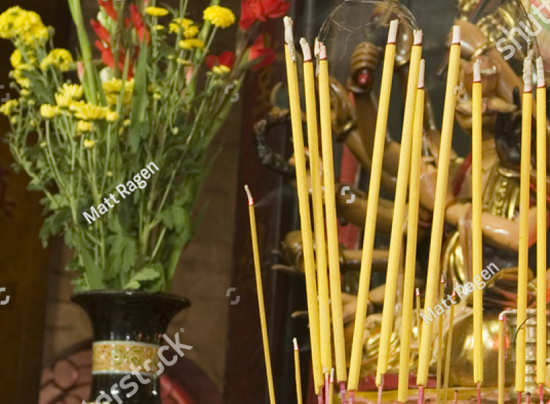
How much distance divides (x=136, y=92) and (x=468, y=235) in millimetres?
697

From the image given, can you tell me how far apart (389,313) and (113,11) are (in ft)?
3.49

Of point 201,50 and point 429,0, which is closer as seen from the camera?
point 201,50

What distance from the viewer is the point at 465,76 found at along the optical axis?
1.97 m

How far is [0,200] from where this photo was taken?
344 centimetres

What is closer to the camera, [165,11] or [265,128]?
[165,11]

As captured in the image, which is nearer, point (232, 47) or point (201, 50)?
point (201, 50)

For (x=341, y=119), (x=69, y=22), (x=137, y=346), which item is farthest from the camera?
(x=69, y=22)

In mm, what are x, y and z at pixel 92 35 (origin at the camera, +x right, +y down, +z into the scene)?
(-631, -575, 3951)

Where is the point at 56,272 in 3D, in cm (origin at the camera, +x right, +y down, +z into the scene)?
(-71, 23, 370)

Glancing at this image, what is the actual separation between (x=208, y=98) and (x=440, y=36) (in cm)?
83

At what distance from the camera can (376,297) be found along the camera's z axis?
225 centimetres

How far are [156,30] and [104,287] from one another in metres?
0.41

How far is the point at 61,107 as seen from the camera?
5.55ft

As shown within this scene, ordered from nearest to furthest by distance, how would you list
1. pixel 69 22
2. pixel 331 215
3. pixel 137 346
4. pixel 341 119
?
pixel 331 215 → pixel 137 346 → pixel 341 119 → pixel 69 22

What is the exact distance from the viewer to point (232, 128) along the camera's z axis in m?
4.11

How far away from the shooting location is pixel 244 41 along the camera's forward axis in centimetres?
182

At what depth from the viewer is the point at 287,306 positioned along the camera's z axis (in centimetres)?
257

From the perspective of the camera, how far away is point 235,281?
282cm

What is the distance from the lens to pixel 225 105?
1.77 meters

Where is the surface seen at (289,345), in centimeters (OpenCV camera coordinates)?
(3, 32, 252)

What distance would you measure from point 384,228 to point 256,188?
0.47m

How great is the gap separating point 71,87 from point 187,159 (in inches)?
8.0
